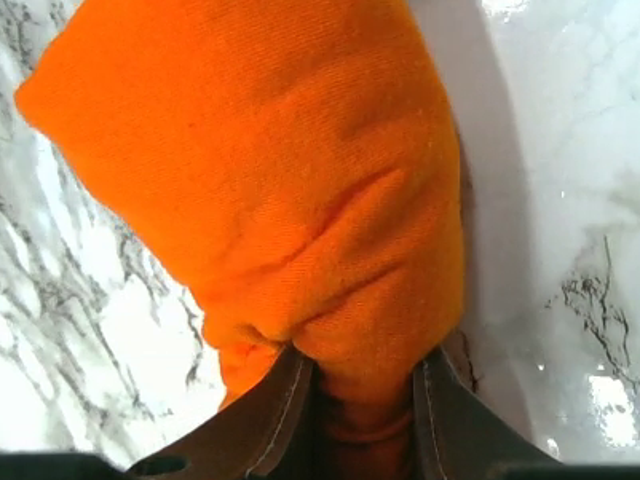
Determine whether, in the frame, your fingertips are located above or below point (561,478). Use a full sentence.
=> The fingertips appear above point (561,478) in the frame.
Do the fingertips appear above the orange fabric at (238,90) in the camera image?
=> No.
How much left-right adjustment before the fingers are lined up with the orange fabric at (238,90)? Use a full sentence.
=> To line the gripper up with the orange fabric at (238,90), it needs to move 21 mm to the left.
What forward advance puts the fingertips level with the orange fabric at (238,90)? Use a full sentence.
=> The orange fabric at (238,90) lies ahead of the gripper tips, along the gripper axis, by 8 mm.
